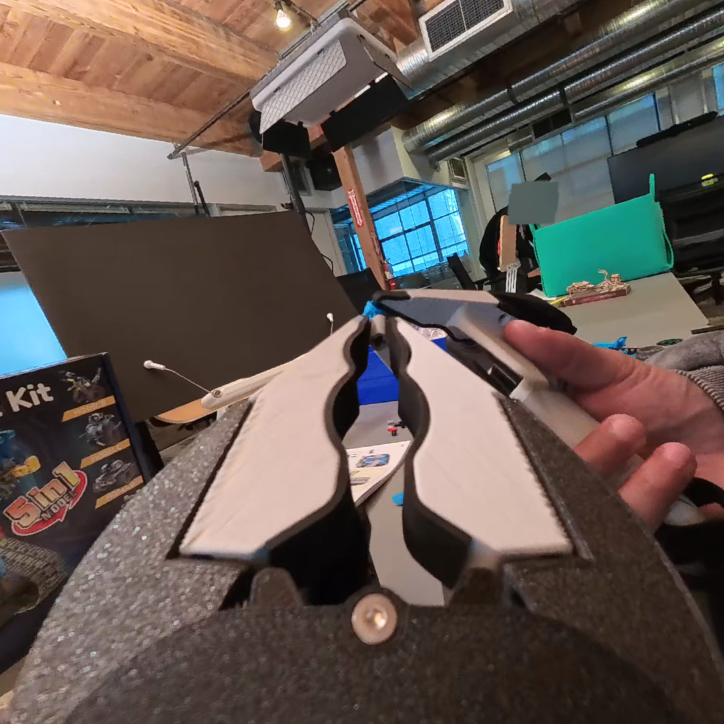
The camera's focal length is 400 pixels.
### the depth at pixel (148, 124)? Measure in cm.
417.5 centimetres

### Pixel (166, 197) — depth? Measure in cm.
426.4 centimetres

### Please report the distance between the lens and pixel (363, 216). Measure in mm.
4837 millimetres

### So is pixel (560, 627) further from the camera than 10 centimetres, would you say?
no

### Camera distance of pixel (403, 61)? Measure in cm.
345.2 centimetres

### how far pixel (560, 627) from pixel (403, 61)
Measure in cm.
432.4 centimetres

